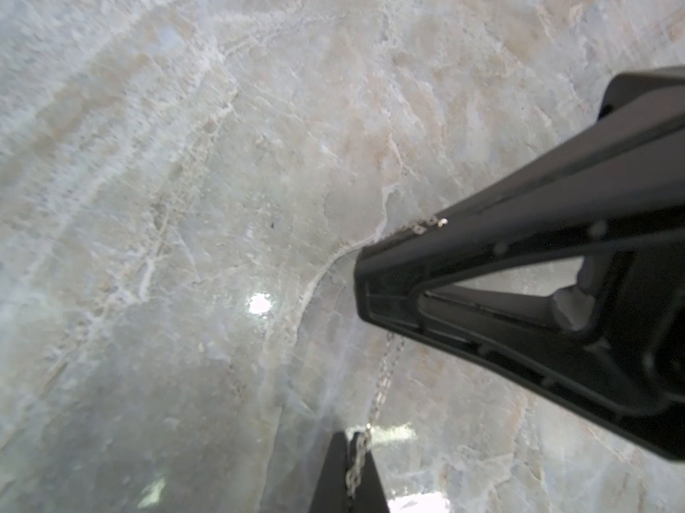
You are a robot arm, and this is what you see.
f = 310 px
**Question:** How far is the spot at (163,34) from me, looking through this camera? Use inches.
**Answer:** 4.5in

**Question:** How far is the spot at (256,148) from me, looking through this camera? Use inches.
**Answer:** 4.5in

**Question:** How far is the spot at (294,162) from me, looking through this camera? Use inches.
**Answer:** 4.6in

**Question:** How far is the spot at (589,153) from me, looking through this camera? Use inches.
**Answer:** 2.4in

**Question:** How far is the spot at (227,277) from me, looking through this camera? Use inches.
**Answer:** 3.9in

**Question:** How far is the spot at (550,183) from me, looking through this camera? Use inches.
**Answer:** 2.4in

